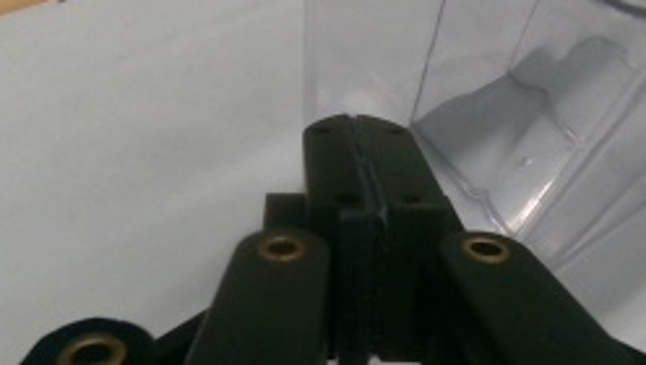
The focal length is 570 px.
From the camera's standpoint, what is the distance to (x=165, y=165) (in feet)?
0.54

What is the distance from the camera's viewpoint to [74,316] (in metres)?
0.14

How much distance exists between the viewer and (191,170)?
0.17m

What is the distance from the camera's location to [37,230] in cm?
15.1

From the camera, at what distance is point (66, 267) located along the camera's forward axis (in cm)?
14.6

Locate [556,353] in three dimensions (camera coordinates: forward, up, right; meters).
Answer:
(0.062, -0.019, 0.026)

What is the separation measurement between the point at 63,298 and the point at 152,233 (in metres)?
0.03

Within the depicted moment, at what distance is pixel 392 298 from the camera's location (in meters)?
0.09

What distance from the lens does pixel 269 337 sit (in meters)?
0.07

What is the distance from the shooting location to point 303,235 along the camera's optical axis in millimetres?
85

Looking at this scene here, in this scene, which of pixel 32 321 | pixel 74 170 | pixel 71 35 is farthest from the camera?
pixel 71 35

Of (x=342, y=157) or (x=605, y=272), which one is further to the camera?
(x=605, y=272)

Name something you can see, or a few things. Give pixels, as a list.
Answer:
- box (595, 74)

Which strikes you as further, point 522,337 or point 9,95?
point 9,95

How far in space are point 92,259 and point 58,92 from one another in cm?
6.3

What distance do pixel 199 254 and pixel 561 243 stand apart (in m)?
0.10

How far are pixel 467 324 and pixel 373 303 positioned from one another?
2.1 centimetres

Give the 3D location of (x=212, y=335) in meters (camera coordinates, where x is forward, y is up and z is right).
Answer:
(0.065, -0.018, -0.013)
